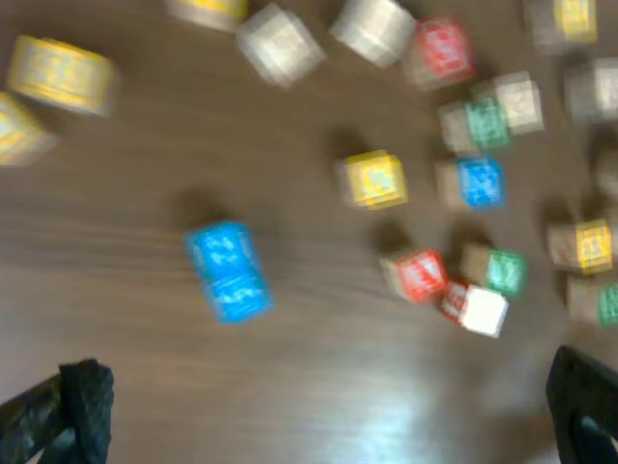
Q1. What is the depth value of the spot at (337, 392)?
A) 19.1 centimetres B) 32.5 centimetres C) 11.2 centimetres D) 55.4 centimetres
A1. B

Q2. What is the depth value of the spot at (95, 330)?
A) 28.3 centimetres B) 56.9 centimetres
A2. A

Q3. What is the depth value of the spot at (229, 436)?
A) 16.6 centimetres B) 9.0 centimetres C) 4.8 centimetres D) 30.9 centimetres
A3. D

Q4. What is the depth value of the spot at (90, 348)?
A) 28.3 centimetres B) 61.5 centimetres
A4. A

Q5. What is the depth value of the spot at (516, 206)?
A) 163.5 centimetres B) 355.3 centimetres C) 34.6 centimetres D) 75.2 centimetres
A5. C

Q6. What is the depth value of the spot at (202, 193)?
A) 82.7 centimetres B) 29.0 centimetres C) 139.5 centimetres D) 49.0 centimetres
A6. B

